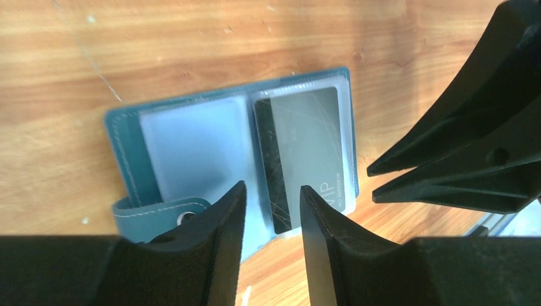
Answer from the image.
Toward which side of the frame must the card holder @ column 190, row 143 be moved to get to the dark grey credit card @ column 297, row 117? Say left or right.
right

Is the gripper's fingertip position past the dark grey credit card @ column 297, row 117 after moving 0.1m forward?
yes

